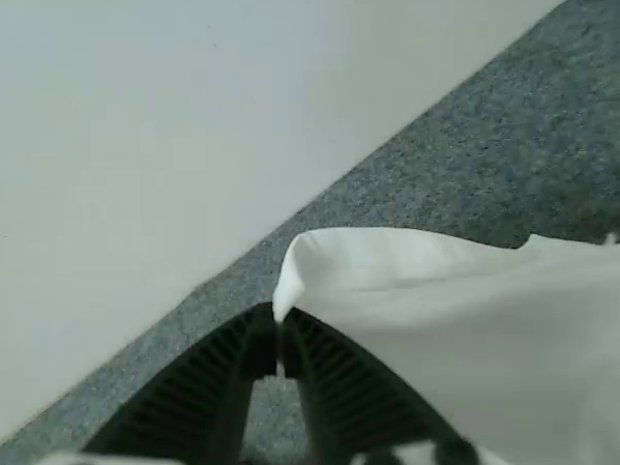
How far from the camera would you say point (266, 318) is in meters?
0.12

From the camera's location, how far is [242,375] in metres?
0.10

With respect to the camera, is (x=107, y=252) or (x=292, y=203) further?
(x=292, y=203)

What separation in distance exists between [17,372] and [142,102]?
0.33 metres

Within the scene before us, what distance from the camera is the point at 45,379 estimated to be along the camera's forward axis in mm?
497

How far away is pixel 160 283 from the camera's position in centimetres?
47.1

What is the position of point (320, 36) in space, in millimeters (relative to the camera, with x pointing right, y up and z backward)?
(8, 153, -368)

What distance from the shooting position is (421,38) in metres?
0.41

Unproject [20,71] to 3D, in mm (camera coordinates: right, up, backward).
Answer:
(-190, 105, -305)

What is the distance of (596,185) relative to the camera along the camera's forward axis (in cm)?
34.8

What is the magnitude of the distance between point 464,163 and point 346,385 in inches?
13.96

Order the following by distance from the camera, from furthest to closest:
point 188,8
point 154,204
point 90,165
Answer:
point 154,204
point 90,165
point 188,8

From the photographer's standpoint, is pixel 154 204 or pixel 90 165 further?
pixel 154 204

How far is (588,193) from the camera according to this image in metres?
0.35

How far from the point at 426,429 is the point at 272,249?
39.2 centimetres

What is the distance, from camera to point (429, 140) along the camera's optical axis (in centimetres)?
44.4

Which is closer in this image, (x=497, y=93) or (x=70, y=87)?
(x=70, y=87)

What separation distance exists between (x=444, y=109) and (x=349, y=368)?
15.74 inches

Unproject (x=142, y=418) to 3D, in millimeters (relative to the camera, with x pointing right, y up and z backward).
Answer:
(-31, -34, -85)

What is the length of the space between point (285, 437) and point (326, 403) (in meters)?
0.31

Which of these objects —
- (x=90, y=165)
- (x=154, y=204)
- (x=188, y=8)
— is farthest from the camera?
(x=154, y=204)

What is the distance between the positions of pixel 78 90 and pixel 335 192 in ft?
0.79

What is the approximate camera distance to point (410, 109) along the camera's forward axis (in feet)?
1.48
